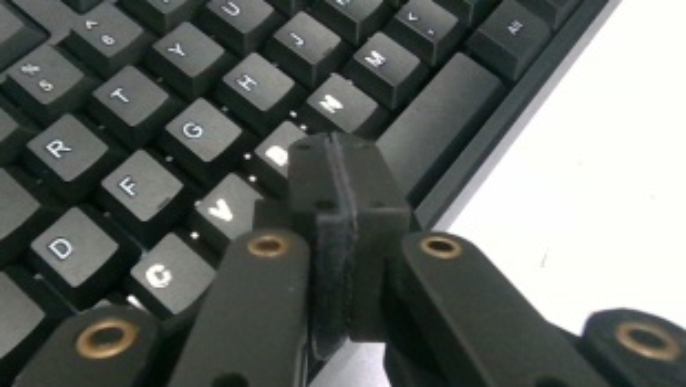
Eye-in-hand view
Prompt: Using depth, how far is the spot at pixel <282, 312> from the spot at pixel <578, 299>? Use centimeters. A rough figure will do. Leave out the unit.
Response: 9

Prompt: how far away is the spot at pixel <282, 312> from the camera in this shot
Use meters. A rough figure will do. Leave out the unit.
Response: 0.06

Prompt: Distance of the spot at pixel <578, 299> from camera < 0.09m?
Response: Nope.

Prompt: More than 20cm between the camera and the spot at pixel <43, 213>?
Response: Nope.

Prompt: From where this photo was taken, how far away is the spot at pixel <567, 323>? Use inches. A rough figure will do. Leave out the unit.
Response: 5

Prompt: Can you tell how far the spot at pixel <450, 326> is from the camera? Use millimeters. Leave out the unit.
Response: 63

